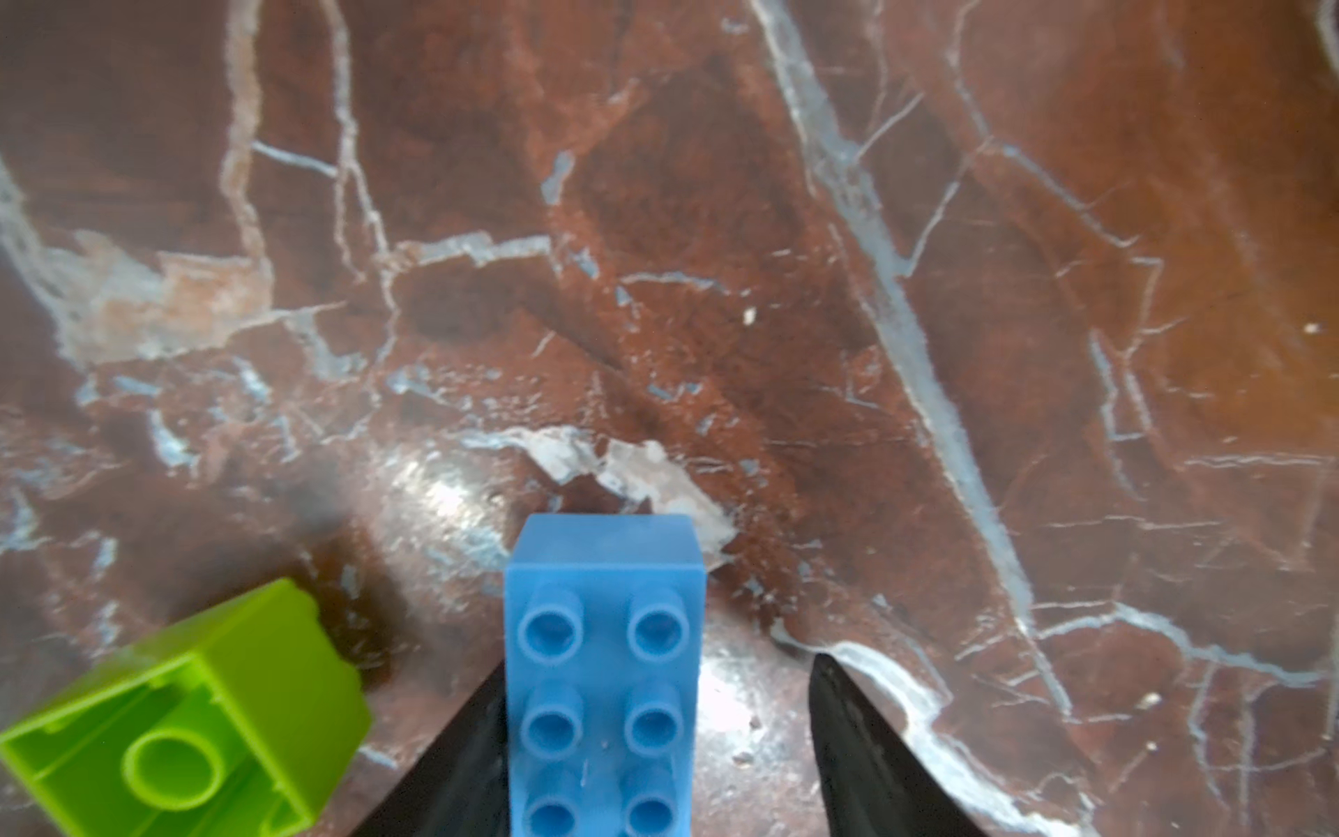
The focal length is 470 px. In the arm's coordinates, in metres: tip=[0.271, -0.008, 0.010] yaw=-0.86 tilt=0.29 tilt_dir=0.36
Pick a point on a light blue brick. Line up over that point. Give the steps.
Light blue brick: pixel (605, 674)
Going straight down, the gripper lands at: (663, 688)
Offset right in the image ≈ -0.010 m
Offset up in the image ≈ 0.017 m
Image right, in the arm's axes = (cos(yaw), sin(yaw)) = (cos(-0.86), sin(-0.86)) = (0.652, -0.758)
Image up, in the arm's axes = (-sin(yaw), cos(yaw)) = (0.758, 0.652)
Move = offset right × image right + offset up × image up = -0.010 × (0.652, -0.758) + 0.017 × (0.758, 0.652) = (0.006, 0.019) m
Goal = tip + move = (0.271, -0.008) + (0.006, 0.019) = (0.277, 0.011) m
Length of the move = √(0.006² + 0.019²) = 0.01992 m
Lined up before moving (within 0.02 m)? 0.01992 < 0.02, so yes
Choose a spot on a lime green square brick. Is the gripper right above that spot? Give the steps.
Lime green square brick: pixel (196, 725)
Going straight down, the gripper lands at: (663, 688)
Offset right in the image ≈ -0.072 m
Offset up in the image ≈ 0.012 m (as if seen from straight overhead; perspective puts the point's pixel below the landing spot)
Image right, in the arm's axes = (cos(yaw), sin(yaw)) = (cos(-0.86), sin(-0.86)) = (0.652, -0.758)
Image up, in the arm's axes = (-sin(yaw), cos(yaw)) = (0.758, 0.652)
Move = offset right × image right + offset up × image up = -0.072 × (0.652, -0.758) + 0.012 × (0.758, 0.652) = (-0.038, 0.062) m
Goal = tip + move = (0.271, -0.008) + (-0.038, 0.062) = (0.233, 0.054) m
Length of the move = √((-0.038)² + 0.062²) = 0.073 m
Lined up (within 0.02 m)? 0.073 ≥ 0.02, so no
